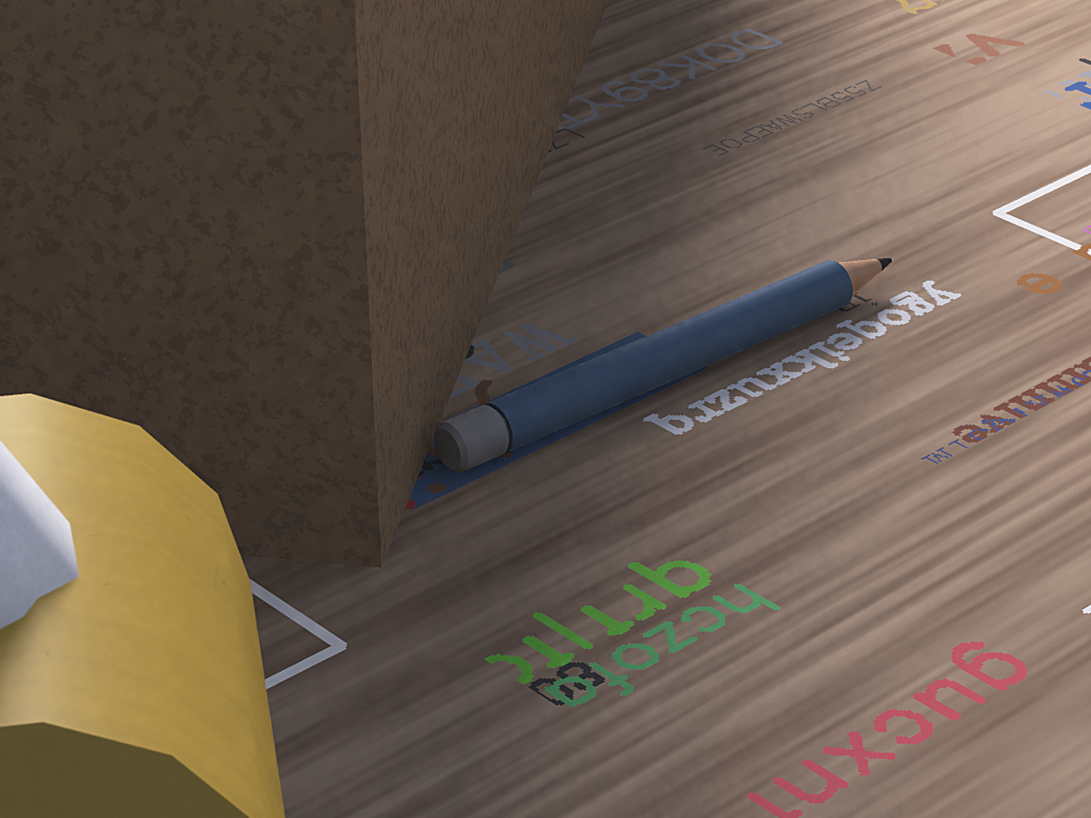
What's the distance from my viewpoint to the point at (909, 464), in inches? Number only.
22.2
Is the point at (1044, 721) more in the foreground than the pen near (648, 363)? True or false?
true
please estimate depth for the point at (260, 98)
(in inches) Number only.
19.4
Work out how far the pen near (648, 363) is from the point at (260, 98). (in inches) Number only.
4.7
Distance from camera to the point at (390, 415): does it exceed 40 inches? True or false?
false
Of the two, the point at (954, 21) and the point at (78, 575), which is closest to the camera?
point at (78, 575)
